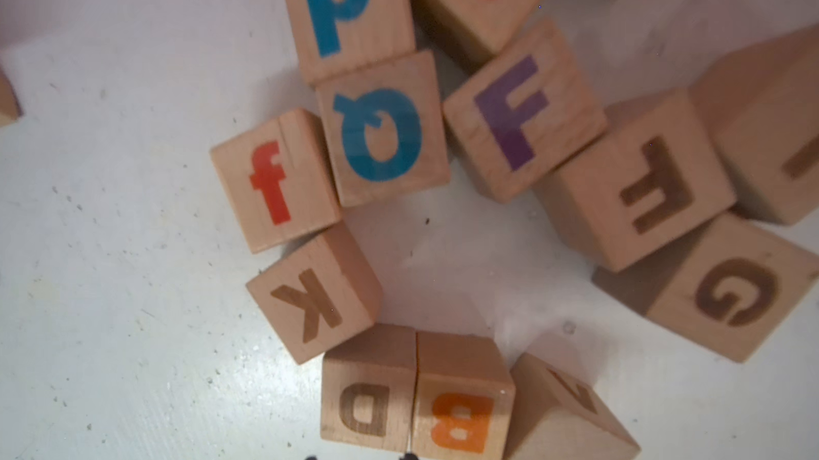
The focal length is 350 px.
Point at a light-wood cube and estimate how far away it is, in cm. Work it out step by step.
Pixel: (644, 186)
Edge pixels: (606, 135), (667, 242)
Span in the image = sqrt((667 - 606)**2 + (242 - 135)**2) = 123 px
Actual span ~ 3.0 cm
Distance = focal length * actual span / span in the image = 350 * 3.0 / 123 = 8.5 cm
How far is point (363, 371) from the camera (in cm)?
10.8
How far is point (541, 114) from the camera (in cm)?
8.4
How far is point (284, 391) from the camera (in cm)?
15.1
